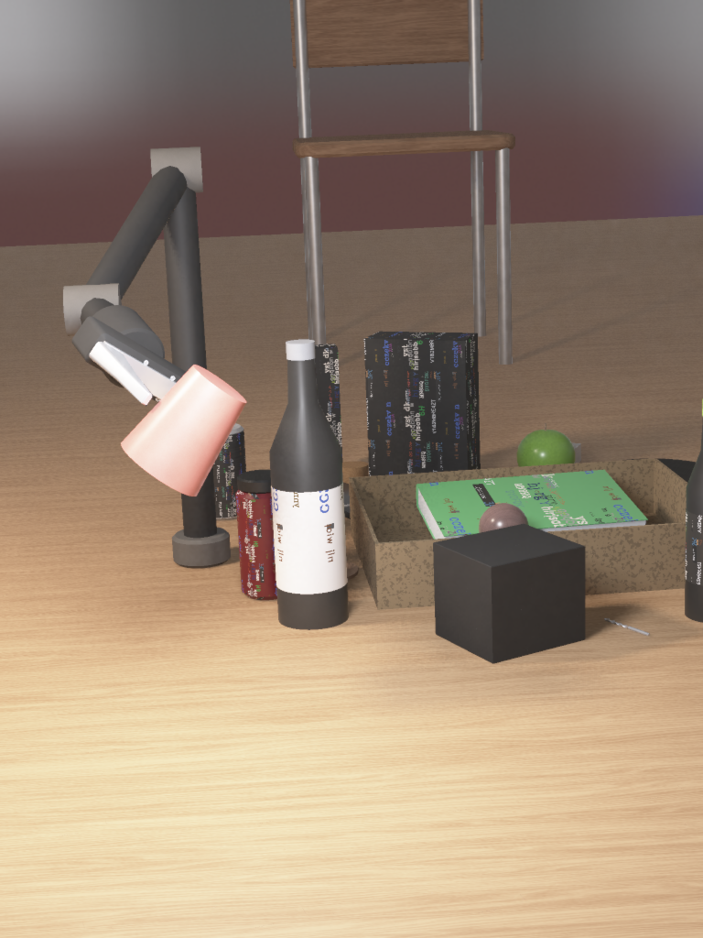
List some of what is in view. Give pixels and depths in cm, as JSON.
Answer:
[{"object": "box", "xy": [422, 402], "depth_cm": 207.6}, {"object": "jar", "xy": [256, 535], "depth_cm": 167.5}]

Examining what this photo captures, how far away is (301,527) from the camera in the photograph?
157.1 centimetres

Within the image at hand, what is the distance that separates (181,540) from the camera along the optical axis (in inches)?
71.76

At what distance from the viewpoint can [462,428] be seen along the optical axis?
6.773 ft

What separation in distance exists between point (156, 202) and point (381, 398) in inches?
20.03

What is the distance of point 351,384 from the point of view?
9.686 ft

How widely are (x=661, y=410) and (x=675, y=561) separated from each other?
963mm

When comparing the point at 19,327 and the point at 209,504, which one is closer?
the point at 209,504

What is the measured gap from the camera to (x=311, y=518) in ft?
5.146

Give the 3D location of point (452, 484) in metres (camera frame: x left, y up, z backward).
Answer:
(-0.125, -0.019, -1.867)

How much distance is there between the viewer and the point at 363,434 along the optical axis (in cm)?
250.9

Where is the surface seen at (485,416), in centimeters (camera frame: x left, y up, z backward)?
(-23.1, 9.1, -261.1)

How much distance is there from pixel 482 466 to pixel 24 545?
700mm

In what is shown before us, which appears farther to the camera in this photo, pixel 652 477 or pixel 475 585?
pixel 652 477

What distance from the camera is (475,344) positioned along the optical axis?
6.833ft

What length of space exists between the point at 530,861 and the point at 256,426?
62.02 inches

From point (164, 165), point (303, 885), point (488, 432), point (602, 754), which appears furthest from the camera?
point (488, 432)

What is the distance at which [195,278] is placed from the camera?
1781mm
